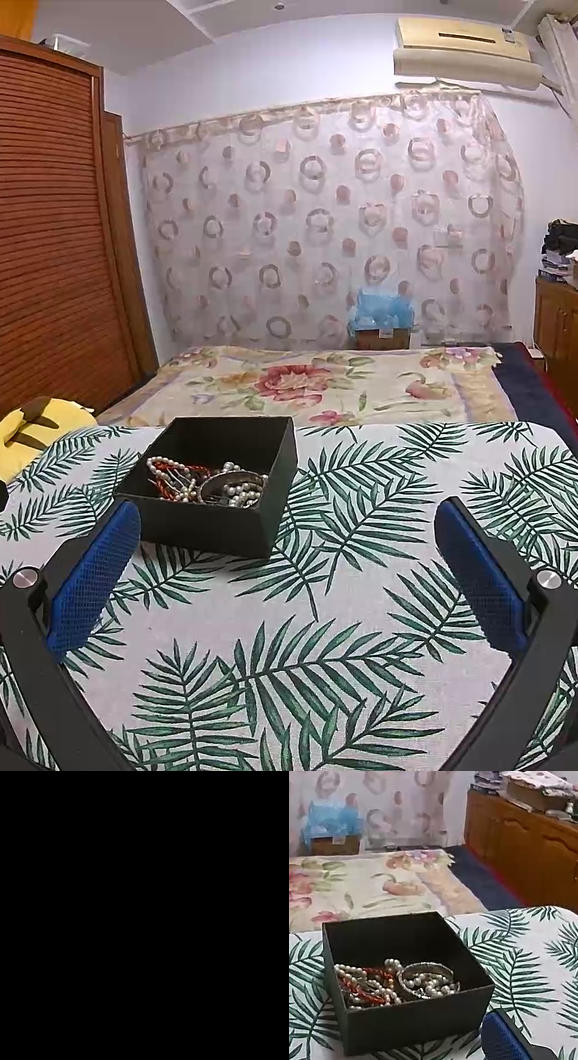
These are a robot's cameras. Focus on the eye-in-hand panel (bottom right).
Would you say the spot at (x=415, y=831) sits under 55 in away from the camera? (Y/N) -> N
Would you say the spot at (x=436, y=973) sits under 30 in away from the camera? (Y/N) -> Y
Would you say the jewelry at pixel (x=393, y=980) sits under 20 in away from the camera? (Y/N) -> Y
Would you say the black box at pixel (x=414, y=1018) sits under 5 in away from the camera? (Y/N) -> N
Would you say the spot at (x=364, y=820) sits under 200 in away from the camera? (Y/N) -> Y
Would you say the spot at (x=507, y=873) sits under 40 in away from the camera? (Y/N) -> N
